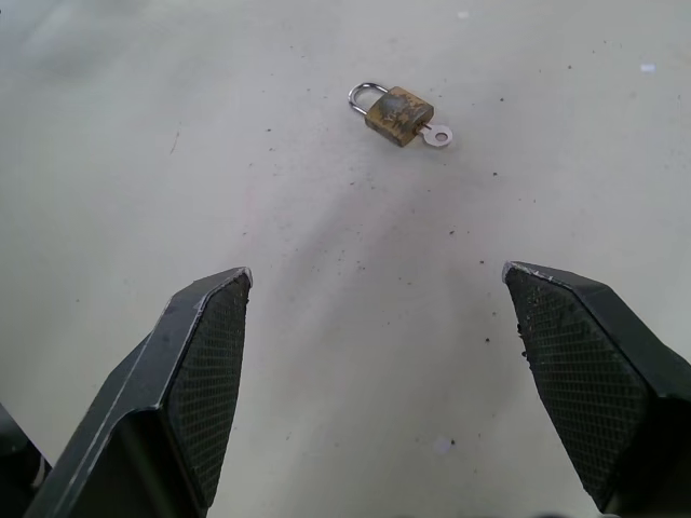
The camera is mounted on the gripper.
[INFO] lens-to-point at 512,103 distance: 0.166 m
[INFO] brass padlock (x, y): 397,114
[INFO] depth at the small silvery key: 0.168 m
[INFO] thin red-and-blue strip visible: N
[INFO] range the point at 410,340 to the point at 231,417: 0.067 m
